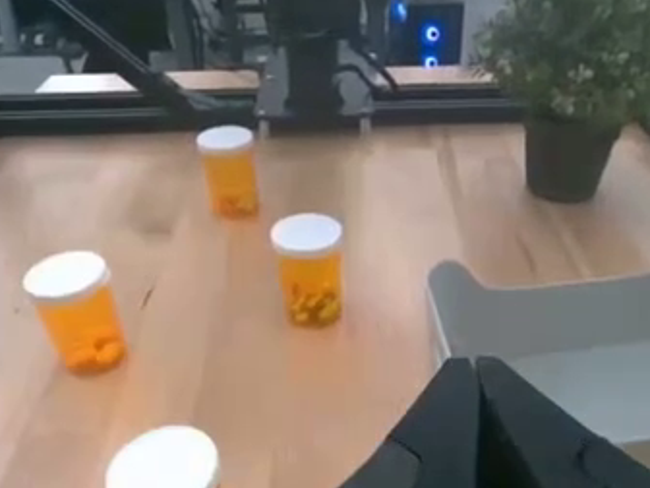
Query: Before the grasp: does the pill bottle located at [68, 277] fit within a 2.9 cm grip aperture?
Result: no
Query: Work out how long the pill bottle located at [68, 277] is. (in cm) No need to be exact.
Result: 7 cm
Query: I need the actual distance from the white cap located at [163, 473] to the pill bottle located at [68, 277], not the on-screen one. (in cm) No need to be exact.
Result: 17 cm
